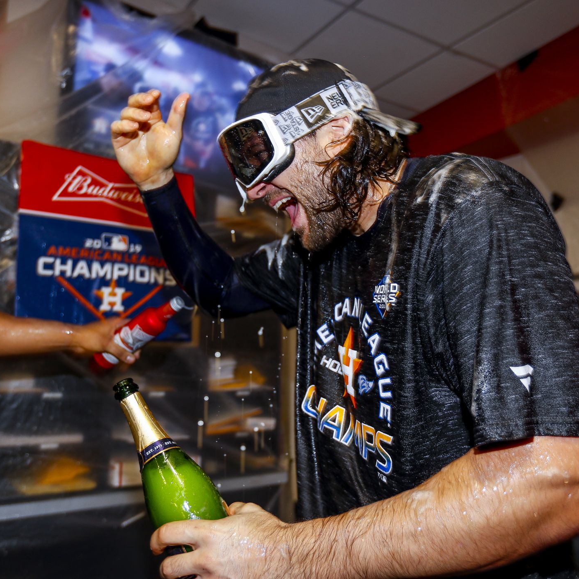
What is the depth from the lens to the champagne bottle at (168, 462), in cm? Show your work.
Edge pixels: (132, 378), (184, 520)
Real size across the line of sight ≈ 28.4 cm
Size in the image = √((184 − 132)² + (520 − 378)²) = 151 px
Focal length ≈ 500 px
Depth = focal length × real size / size in the image = 500 × 28.4 / 151 = 94.0 cm
